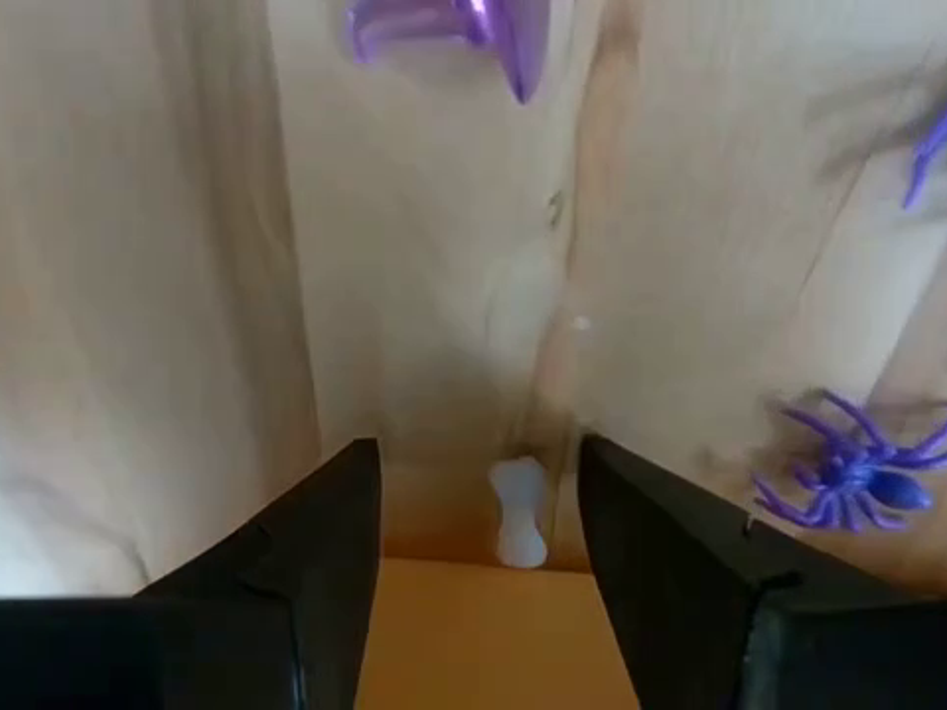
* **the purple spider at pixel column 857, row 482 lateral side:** Right.
